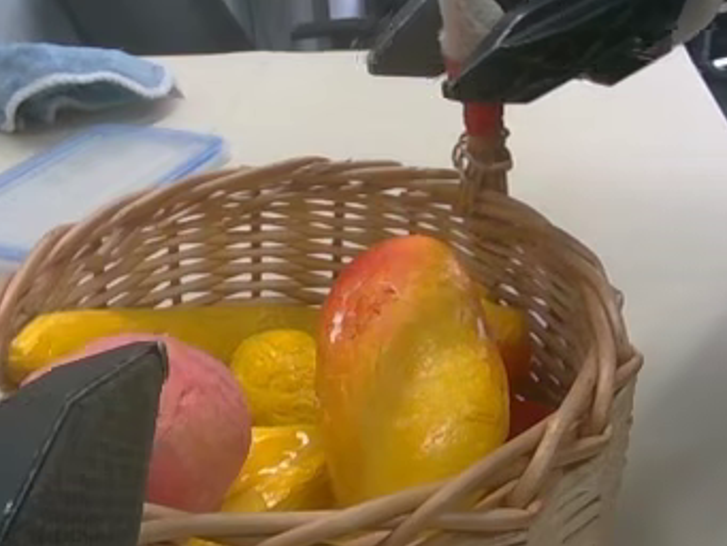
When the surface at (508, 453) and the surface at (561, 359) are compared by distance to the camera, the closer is the surface at (508, 453).
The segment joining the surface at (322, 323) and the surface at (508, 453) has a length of 8.5 centimeters.
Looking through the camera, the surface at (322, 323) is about 24.8 centimeters away.
